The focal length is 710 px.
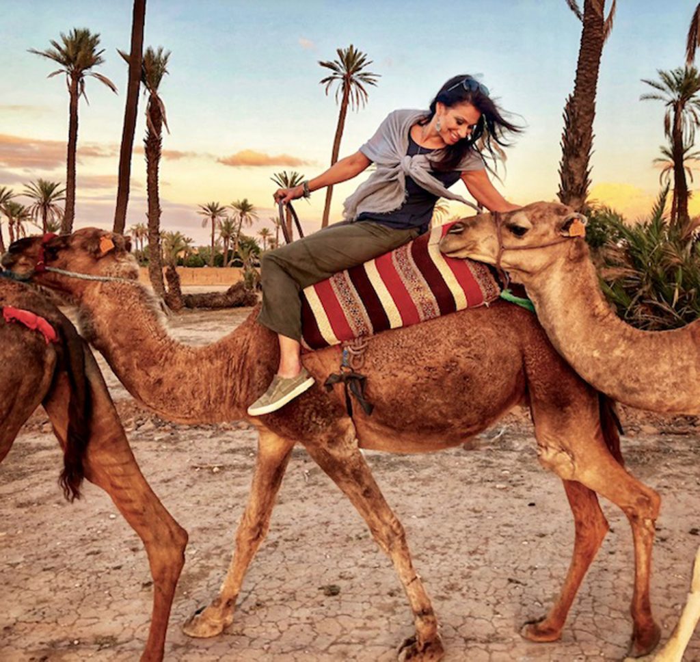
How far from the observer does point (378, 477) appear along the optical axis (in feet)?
22.4

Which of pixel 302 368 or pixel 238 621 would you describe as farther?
pixel 238 621

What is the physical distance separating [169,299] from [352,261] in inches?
989

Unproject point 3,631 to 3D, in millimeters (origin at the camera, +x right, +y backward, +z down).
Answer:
(-2004, -4082, 1739)

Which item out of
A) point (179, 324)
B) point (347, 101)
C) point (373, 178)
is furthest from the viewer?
point (347, 101)

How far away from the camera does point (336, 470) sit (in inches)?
143

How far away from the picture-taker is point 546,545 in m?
5.16

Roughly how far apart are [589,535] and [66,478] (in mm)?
2810

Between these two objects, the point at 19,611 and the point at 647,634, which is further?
the point at 19,611

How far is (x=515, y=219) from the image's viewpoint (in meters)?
3.31

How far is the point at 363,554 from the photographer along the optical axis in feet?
16.6

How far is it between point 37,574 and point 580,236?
4148 millimetres

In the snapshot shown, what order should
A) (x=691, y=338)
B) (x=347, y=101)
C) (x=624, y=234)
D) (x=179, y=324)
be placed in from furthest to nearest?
(x=347, y=101)
(x=179, y=324)
(x=624, y=234)
(x=691, y=338)

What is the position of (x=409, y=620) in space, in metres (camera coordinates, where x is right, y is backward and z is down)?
(0.35, -4.14, 1.70)

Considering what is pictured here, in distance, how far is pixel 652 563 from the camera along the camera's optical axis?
4875mm

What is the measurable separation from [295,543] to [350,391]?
2.22 m

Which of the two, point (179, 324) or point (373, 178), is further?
point (179, 324)

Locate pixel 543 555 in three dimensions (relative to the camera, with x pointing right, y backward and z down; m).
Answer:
(1.37, -5.00, 1.59)

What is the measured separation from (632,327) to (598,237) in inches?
431

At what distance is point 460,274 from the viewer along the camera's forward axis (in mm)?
3543

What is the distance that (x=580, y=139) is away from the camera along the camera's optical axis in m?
14.1

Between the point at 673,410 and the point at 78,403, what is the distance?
2765mm

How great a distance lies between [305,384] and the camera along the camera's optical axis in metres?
3.47
